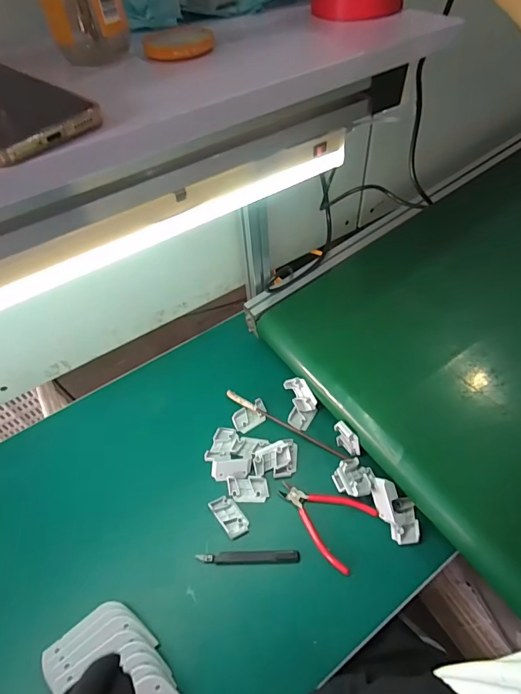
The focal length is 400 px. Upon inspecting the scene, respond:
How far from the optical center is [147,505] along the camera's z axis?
800 millimetres

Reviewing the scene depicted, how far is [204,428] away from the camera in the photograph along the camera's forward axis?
2.902 ft

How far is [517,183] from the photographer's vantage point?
69.4cm

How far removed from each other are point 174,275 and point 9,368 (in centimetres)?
33.1

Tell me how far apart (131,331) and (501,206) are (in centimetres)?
74.4

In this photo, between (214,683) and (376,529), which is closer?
(214,683)

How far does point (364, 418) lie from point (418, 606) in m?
0.90

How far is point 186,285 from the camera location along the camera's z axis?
0.80 m

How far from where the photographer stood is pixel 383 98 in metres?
0.38

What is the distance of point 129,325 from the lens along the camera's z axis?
78.5cm

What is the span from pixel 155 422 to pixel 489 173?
81.3 cm

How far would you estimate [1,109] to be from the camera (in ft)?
1.22

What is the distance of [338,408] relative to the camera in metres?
0.66

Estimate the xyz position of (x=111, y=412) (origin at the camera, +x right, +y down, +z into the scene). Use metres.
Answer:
(-0.303, 0.132, 0.804)

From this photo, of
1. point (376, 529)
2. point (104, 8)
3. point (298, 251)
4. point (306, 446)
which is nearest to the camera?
point (104, 8)

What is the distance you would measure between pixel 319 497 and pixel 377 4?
0.62 meters

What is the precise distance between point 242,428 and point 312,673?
354mm

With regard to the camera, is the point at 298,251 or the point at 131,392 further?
the point at 298,251

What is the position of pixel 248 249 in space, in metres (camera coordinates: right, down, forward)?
(-0.022, -0.183, 0.748)

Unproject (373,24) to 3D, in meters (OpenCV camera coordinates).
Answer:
(0.106, -0.302, 0.371)

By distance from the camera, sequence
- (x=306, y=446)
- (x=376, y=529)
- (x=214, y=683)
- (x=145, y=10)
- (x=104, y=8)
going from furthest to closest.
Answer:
(x=306, y=446) → (x=376, y=529) → (x=214, y=683) → (x=145, y=10) → (x=104, y=8)

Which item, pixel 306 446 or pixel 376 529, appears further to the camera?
pixel 306 446

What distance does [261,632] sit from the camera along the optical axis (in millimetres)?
545
